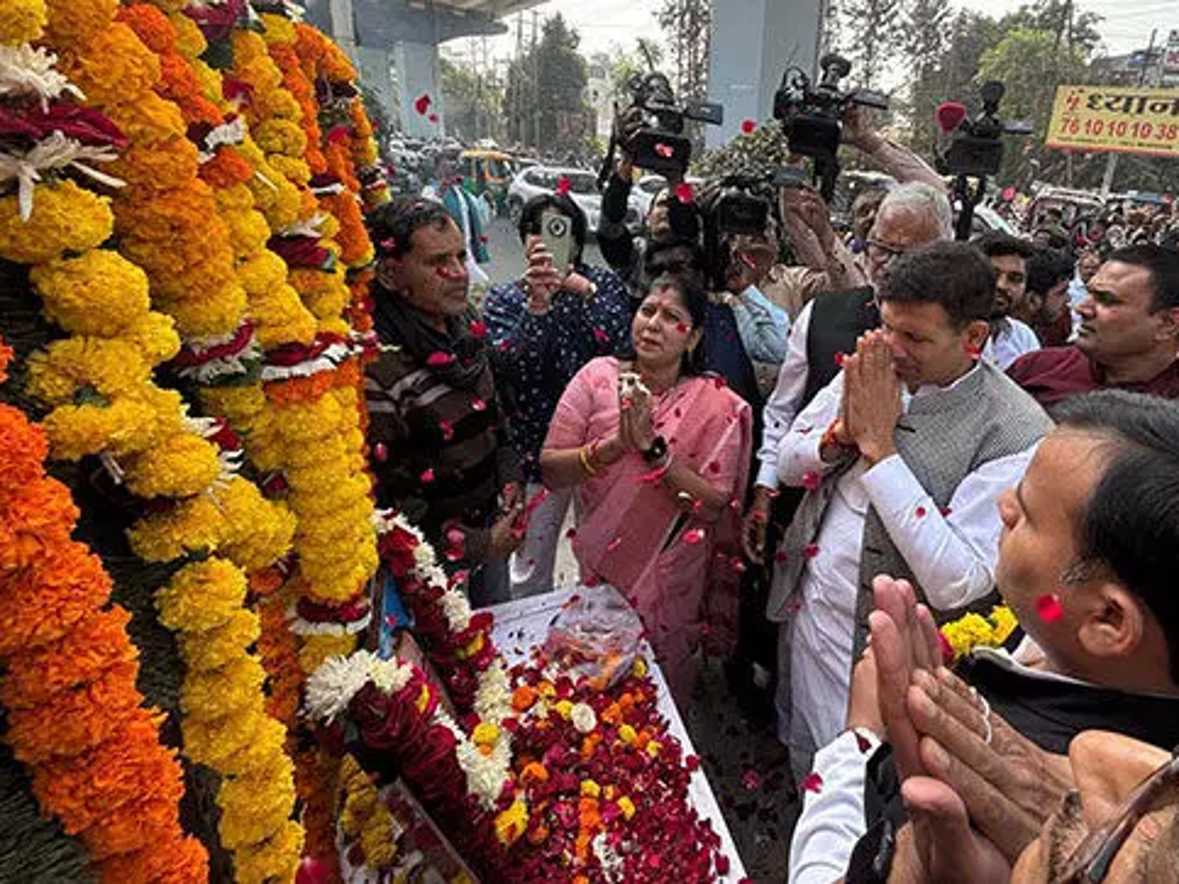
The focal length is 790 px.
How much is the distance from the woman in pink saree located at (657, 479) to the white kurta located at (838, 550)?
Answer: 0.60 metres or so.
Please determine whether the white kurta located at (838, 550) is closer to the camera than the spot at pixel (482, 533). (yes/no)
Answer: yes
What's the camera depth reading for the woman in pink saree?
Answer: Its depth is about 2.42 metres.
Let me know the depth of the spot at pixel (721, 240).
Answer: That's 3.22 metres.
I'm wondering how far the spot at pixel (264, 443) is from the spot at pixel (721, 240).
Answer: Around 1.96 metres.
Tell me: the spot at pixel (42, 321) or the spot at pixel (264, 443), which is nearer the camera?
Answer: The spot at pixel (42, 321).
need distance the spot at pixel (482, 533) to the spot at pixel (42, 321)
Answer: They're about 1.41 metres apart.
